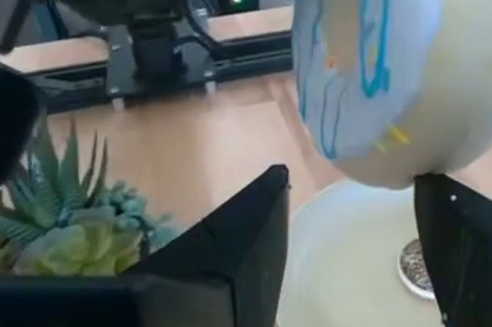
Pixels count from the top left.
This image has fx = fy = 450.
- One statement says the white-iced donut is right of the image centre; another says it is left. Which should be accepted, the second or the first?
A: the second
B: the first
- B
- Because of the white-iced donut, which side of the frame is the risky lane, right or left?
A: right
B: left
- A
